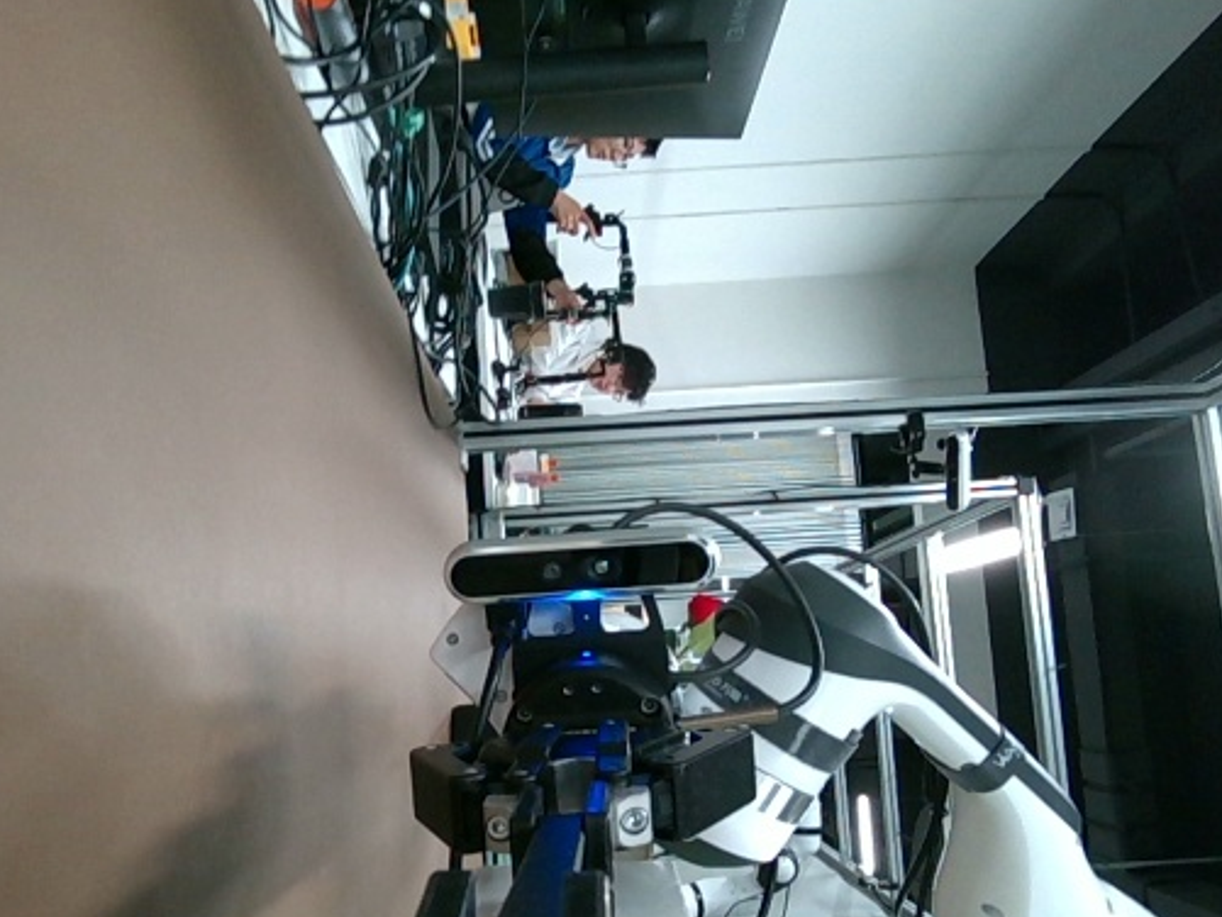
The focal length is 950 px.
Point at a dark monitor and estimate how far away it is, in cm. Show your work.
Position in the image: (632, 52)
Endpoints: (484, 54), (767, 54)
Apparent size = 767 - 484 = 283 px
Real size ~ 29.8 cm
Depth = focal length * real size / apparent size = 950 * 29.8 / 283 = 100.0 cm
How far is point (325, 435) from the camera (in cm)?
66.7
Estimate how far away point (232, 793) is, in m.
0.46
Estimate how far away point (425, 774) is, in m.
0.37
